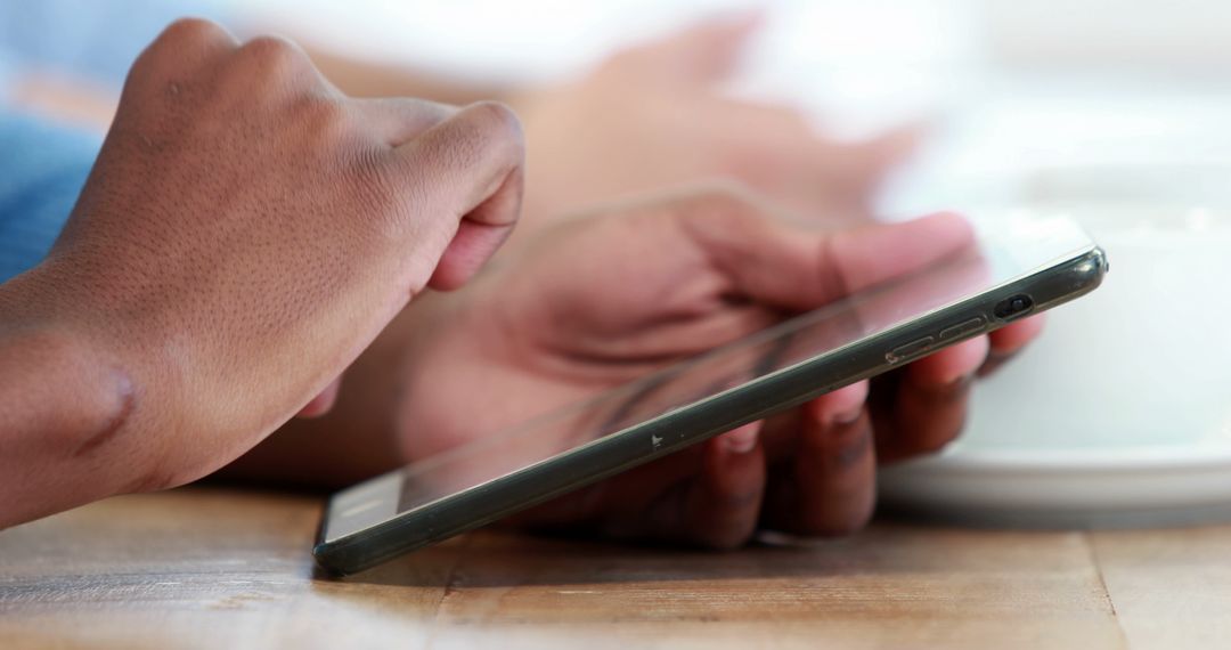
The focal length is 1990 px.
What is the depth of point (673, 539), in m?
0.389
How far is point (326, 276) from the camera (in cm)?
33.2
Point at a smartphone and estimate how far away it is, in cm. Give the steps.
Position in the image: (712, 389)
Endpoints: (319, 543), (1094, 248)
Size in the image = sqrt((1094 - 319)**2 + (543 - 248)**2) = 829 px
True size ~ 14.0 cm
Distance = focal length * true size / size in the image = 1990 * 14.0 / 829 = 33.6 cm
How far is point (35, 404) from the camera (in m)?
0.303
